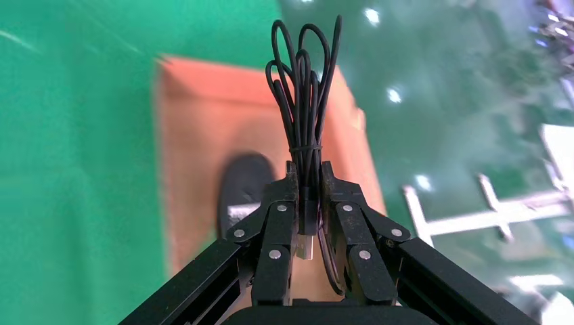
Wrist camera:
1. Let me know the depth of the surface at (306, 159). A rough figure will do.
About 143 millimetres.
